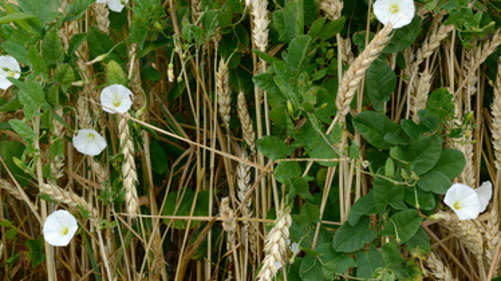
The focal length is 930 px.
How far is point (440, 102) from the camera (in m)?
0.603
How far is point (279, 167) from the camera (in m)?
0.612
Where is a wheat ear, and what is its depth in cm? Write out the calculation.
Location: (129, 166)
Opposite edges: (123, 117), (133, 216)
Apparent size = sqrt((133 - 123)^2 + (216 - 117)^2) = 100 px
Physical size: about 6.7 cm
Depth = focal length * physical size / apparent size = 930 * 6.7 / 100 = 62.3 cm
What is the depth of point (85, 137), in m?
0.640
